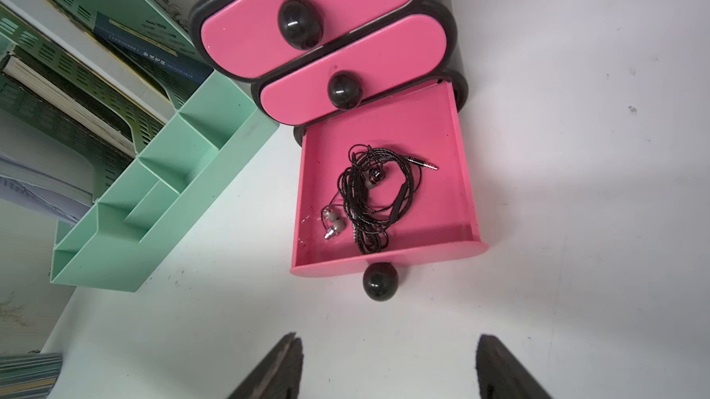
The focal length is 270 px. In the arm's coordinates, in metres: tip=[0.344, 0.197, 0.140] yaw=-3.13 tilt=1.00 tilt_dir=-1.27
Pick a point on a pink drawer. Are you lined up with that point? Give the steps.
Pink drawer: at (400, 52)
Where the gripper would land if lowered straight down: (455, 348)
Offset right in the picture ≈ -0.004 m
Offset up in the picture ≈ 0.200 m
Picture right, in the arm's axes = (cos(yaw), sin(yaw)) = (cos(-3.13), sin(-3.13)) = (-1.000, -0.012)
Picture up, in the arm's axes = (-sin(yaw), cos(yaw)) = (0.012, -1.000)
Move = offset right × picture right + offset up × picture up = -0.004 × (-1.000, -0.012) + 0.200 × (0.012, -1.000) = (0.006, -0.200) m
New position = tip + move = (0.344, 0.197) + (0.006, -0.200) = (0.350, -0.003) m
Length of the move = √(0.006² + (-0.200)²) = 0.200 m
Lined up (within 0.02 m)? 0.200 ≥ 0.02, so no
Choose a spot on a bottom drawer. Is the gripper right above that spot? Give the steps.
Bottom drawer: at (409, 123)
Where the gripper would land if lowered straight down: (455, 348)
Offset right in the picture ≈ -0.024 m
Offset up in the picture ≈ 0.204 m
Picture right, in the arm's axes = (cos(yaw), sin(yaw)) = (cos(-3.13), sin(-3.13)) = (-1.000, -0.012)
Picture up, in the arm's axes = (-sin(yaw), cos(yaw)) = (0.012, -1.000)
Move = offset right × picture right + offset up × picture up = -0.024 × (-1.000, -0.012) + 0.204 × (0.012, -1.000) = (0.026, -0.204) m
New position = tip + move = (0.344, 0.197) + (0.026, -0.204) = (0.370, -0.007) m
Length of the move = √(0.026² + (-0.204)²) = 0.206 m
Lined up (within 0.02 m)? 0.206 ≥ 0.02, so no
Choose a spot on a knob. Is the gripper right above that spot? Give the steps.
Knob: at (300, 24)
Where the gripper would land if lowered straight down: (455, 348)
Offset right in the picture ≈ -0.053 m
Offset up in the picture ≈ 0.178 m
Picture right, in the arm's axes = (cos(yaw), sin(yaw)) = (cos(-3.13), sin(-3.13)) = (-1.000, -0.012)
Picture up, in the arm's axes = (-sin(yaw), cos(yaw)) = (0.012, -1.000)
Move = offset right × picture right + offset up × picture up = -0.053 × (-1.000, -0.012) + 0.178 × (0.012, -1.000) = (0.055, -0.177) m
New position = tip + move = (0.344, 0.197) + (0.055, -0.177) = (0.399, 0.020) m
Length of the move = √(0.055² + (-0.177)²) = 0.185 m
Lined up (within 0.02 m)? 0.185 ≥ 0.02, so no
